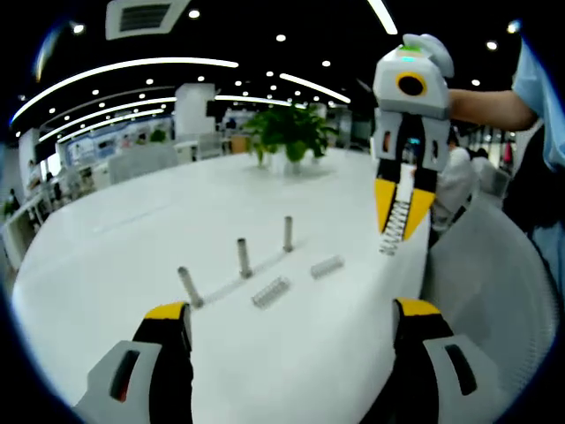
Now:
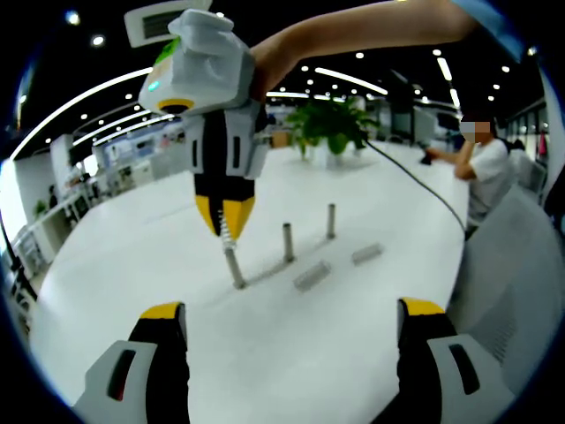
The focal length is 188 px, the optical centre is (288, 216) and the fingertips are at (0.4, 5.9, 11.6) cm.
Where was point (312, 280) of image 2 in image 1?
[271, 296]
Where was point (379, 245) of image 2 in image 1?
[339, 257]
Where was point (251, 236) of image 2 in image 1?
[206, 250]
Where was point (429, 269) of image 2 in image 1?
[392, 281]
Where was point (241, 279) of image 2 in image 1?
[197, 297]
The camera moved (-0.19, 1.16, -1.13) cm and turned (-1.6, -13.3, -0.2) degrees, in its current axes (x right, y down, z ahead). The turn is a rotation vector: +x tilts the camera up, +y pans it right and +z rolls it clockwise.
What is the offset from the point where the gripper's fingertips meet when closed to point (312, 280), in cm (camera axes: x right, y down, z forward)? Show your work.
In image 1: (271, 296)
Lens distortion: too large to triangulate
Depth by eye ≈ 22.7 cm
Right of the camera ≈ 3.1 cm
Down from the camera ≈ 8.0 cm
Offset = (right, down, depth) − fingertips = (3.1, 8.0, 22.7) − (0.4, 5.9, 11.6) = (2.7, 2.1, 11.1) cm
Would the fingertips close on that exact spot? no
